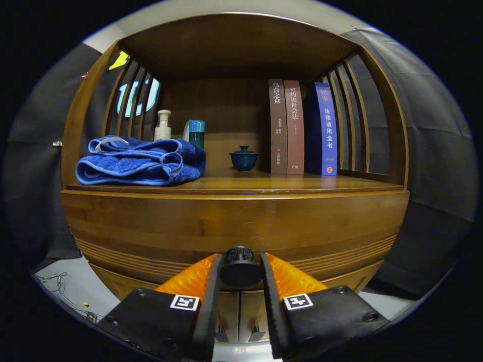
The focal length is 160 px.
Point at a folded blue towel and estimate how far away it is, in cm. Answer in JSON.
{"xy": [138, 161], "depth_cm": 16.5}
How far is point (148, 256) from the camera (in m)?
0.132
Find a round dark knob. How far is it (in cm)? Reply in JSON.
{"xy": [239, 269], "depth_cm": 10.5}
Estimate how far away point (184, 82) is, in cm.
44.1
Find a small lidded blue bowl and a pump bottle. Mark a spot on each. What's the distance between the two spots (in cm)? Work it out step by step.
Small lidded blue bowl: at (243, 158), depth ≈ 38.8 cm
Pump bottle: at (162, 125), depth ≈ 35.5 cm
Difference in the image plane ≈ 22.9 cm
Depth difference = 38.8 - 35.5 = 3.3 cm
Distance = √(difference in the image plane² + depth difference²) = √(22.9² + 3.3²) = 23.1 cm
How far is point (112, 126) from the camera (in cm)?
26.3
